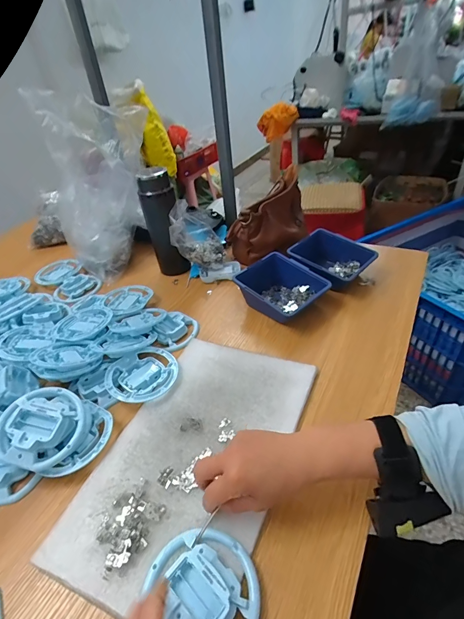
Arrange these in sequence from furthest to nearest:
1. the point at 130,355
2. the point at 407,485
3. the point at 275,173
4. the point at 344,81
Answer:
the point at 275,173
the point at 344,81
the point at 130,355
the point at 407,485

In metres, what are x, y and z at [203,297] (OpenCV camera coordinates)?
(-0.058, -0.024, 0.674)

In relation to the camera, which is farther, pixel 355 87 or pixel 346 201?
pixel 355 87

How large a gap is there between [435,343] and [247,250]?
0.764 meters

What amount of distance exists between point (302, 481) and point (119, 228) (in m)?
0.657

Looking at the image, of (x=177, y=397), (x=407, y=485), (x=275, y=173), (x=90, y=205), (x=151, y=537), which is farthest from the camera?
(x=275, y=173)

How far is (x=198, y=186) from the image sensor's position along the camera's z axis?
7.750ft

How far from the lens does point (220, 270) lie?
704 millimetres

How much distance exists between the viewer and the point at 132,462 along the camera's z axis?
40.7 centimetres

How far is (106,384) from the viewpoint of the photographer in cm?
48.6

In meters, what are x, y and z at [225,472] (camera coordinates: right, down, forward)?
(-0.006, 0.150, 0.308)

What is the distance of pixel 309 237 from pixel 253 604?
587 millimetres

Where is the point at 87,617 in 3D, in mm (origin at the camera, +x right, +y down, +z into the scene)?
(-132, 281, 304)

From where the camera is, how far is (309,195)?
1.516 meters

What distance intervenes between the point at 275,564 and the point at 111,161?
73.5cm

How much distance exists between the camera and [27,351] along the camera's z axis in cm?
53.9

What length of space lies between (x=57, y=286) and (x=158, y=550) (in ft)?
1.955

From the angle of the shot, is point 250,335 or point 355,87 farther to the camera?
point 355,87

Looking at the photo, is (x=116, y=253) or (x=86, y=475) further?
(x=116, y=253)

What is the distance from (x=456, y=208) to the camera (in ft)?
4.780

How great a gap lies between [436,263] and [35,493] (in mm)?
1710

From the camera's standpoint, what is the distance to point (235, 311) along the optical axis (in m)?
0.623

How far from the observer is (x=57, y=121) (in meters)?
0.644
